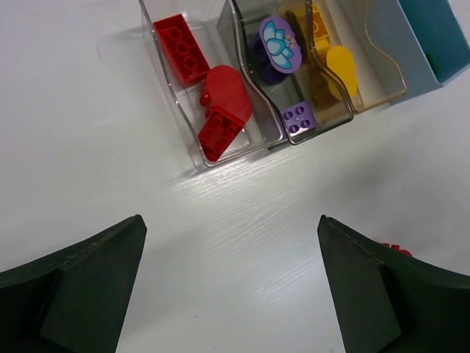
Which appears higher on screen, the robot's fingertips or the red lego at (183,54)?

the red lego at (183,54)

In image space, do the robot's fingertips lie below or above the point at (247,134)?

below

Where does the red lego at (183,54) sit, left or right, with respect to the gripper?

left

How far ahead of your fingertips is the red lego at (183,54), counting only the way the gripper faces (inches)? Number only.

8.3

